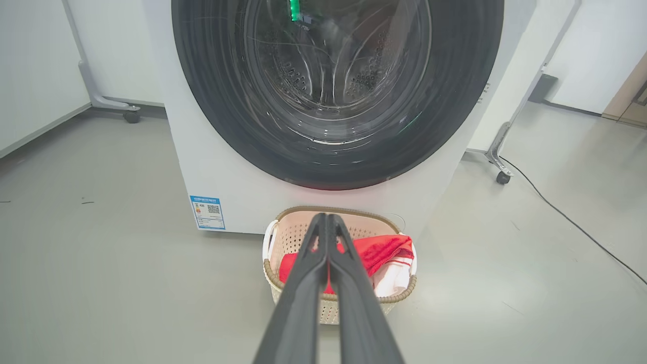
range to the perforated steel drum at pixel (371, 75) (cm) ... 44.0
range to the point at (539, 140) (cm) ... 162.8
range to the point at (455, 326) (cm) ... 51.1
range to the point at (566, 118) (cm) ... 234.9
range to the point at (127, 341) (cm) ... 40.0
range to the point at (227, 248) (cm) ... 58.0
